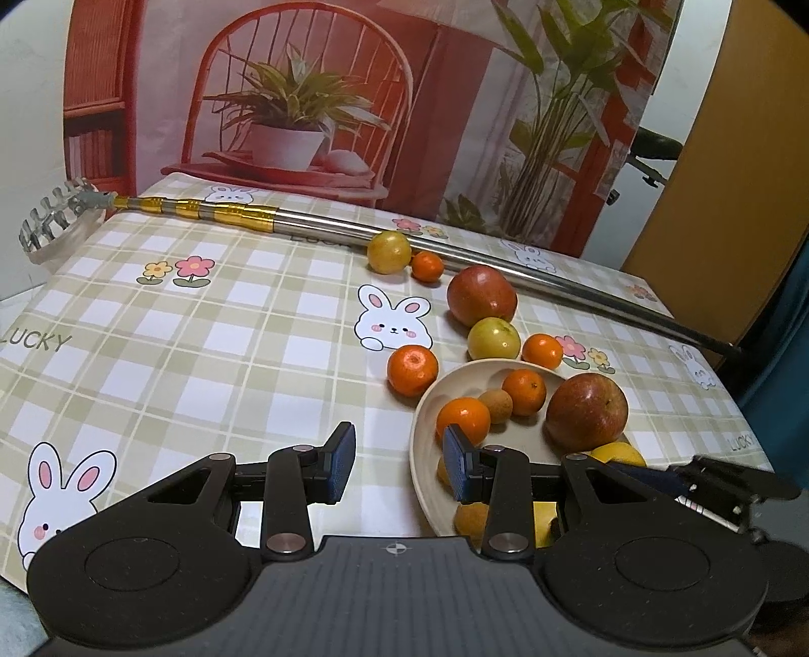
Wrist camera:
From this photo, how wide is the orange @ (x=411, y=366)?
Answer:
I'd estimate 36 millimeters.
